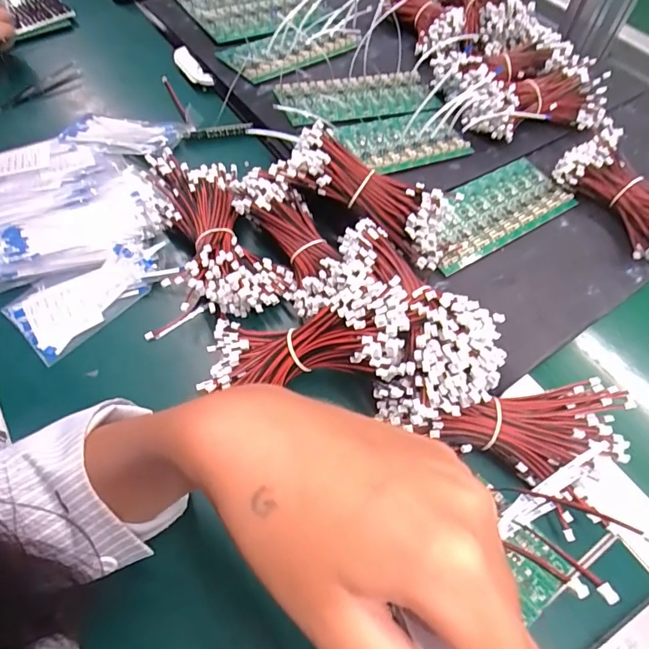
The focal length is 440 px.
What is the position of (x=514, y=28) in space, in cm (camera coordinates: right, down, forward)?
(23.6, -36.7, 55.3)

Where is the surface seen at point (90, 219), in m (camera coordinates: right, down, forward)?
(-0.231, -0.104, 0.439)

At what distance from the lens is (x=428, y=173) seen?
0.482m

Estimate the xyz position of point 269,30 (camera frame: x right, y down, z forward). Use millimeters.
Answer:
(-77, -407, 616)

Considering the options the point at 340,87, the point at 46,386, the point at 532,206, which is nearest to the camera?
the point at 46,386

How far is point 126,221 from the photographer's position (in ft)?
1.426

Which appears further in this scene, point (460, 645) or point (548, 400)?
point (548, 400)

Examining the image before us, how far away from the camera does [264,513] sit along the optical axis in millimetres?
126

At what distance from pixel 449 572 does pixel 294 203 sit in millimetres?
362

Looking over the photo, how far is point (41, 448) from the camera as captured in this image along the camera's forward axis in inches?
9.86

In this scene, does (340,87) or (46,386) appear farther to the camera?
(340,87)

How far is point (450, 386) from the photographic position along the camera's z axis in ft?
1.038

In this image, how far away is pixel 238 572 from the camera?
0.308 meters

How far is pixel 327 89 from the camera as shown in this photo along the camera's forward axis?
54.0 cm

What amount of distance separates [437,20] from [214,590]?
0.686 m

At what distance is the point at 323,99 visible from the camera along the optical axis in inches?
20.98

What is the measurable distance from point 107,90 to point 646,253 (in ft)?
2.292

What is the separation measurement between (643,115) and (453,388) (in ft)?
1.677

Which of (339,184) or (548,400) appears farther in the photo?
(339,184)

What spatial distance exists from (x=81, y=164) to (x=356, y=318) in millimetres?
377

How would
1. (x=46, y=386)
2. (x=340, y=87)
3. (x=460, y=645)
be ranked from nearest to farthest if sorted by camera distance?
1. (x=460, y=645)
2. (x=46, y=386)
3. (x=340, y=87)

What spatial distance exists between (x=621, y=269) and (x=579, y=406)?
20.1cm

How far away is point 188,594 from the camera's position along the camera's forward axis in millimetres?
300
